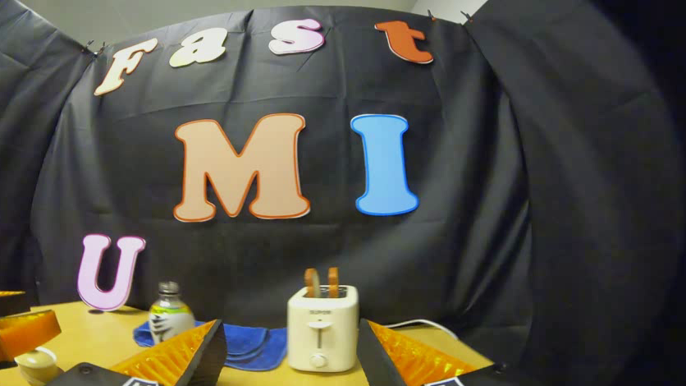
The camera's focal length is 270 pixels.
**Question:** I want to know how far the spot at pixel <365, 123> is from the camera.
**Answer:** About 0.750 meters from the camera.

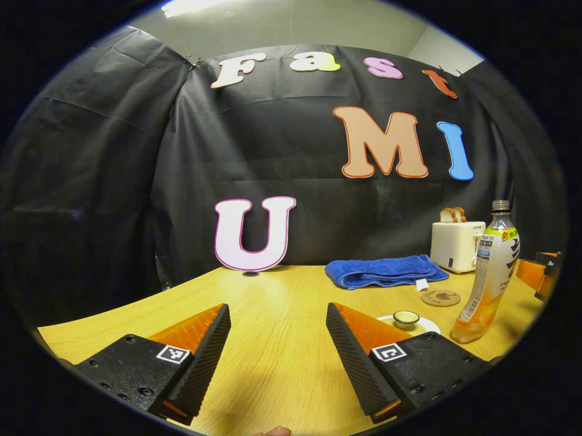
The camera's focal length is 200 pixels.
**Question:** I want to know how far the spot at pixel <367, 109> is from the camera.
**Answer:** About 0.653 meters from the camera.

